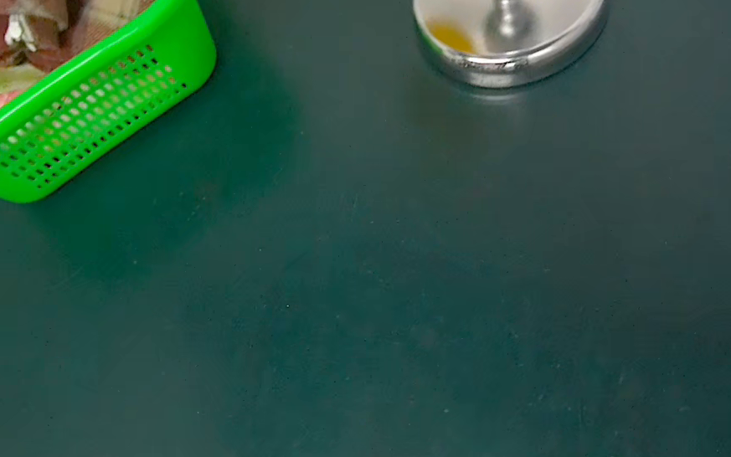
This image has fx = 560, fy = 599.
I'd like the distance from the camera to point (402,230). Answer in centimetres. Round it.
Its depth is about 37 cm.
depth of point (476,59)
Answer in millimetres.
The camera is 394 mm from point (476,59).
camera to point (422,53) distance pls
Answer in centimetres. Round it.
That's 44 cm.
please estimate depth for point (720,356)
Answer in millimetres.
The camera is 288 mm from point (720,356).
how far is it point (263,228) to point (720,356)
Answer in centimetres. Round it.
Around 29 cm.
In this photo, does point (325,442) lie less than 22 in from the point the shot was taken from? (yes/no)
Yes
